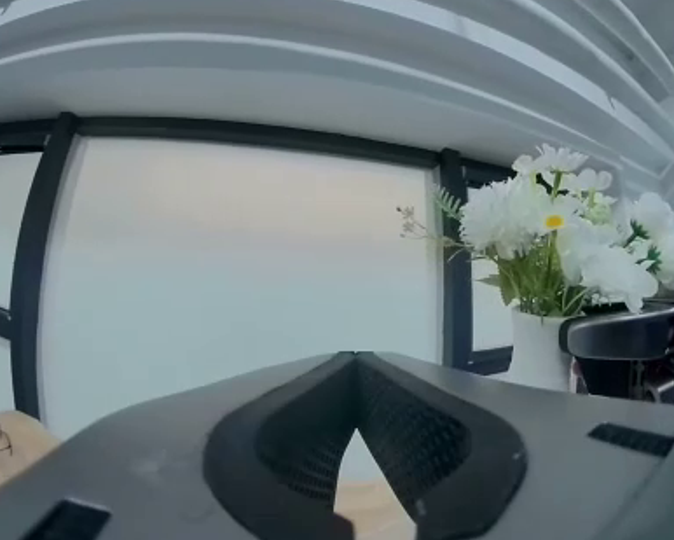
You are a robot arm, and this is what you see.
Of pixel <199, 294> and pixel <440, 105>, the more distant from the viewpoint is pixel <199, 294>.
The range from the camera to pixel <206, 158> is 0.868 meters.
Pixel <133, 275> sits 0.796 meters from the camera.
